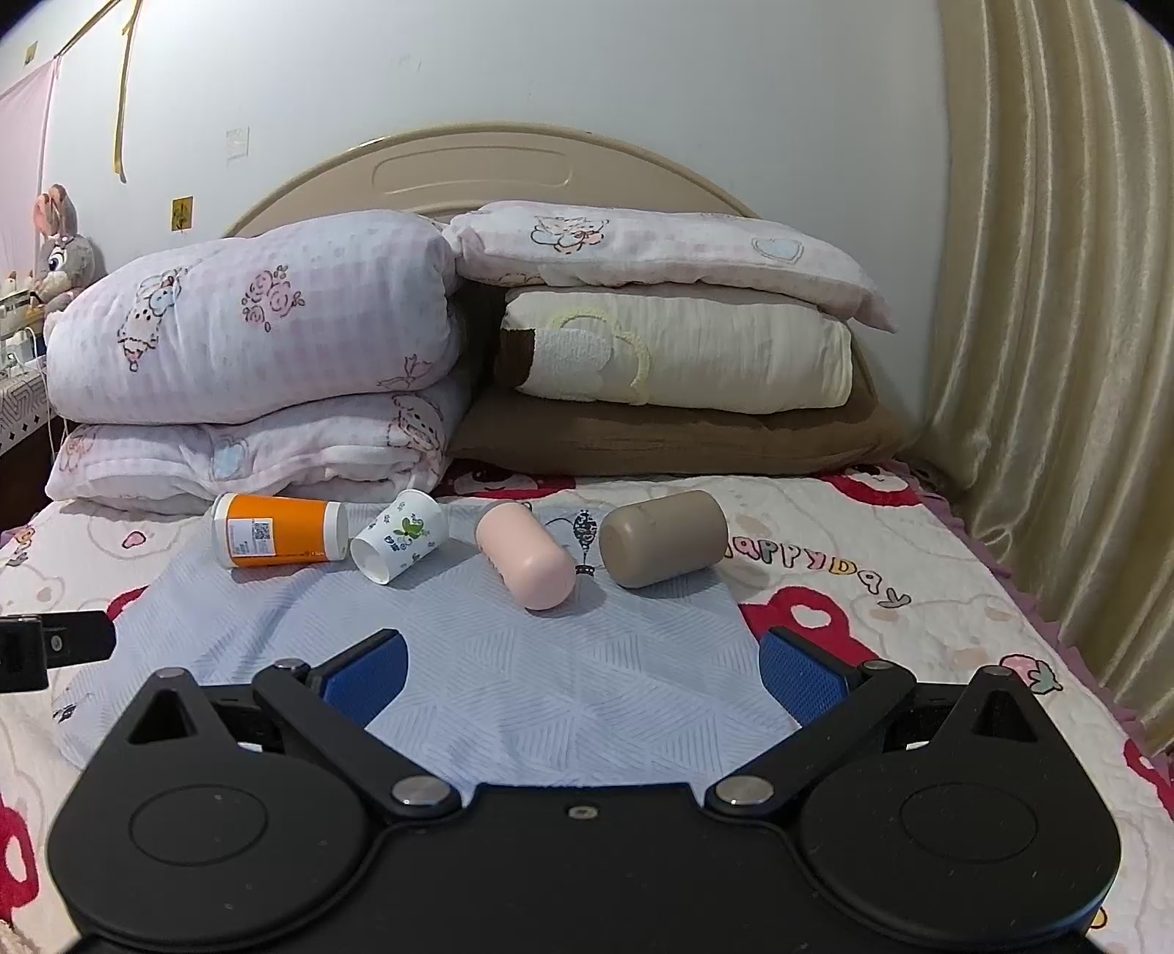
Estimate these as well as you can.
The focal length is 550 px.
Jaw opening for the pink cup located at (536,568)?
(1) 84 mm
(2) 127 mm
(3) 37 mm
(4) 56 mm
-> (4)
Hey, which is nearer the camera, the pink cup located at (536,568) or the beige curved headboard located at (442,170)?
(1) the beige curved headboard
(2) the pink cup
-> (2)
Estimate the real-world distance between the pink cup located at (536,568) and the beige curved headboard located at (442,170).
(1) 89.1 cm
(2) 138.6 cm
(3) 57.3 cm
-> (1)
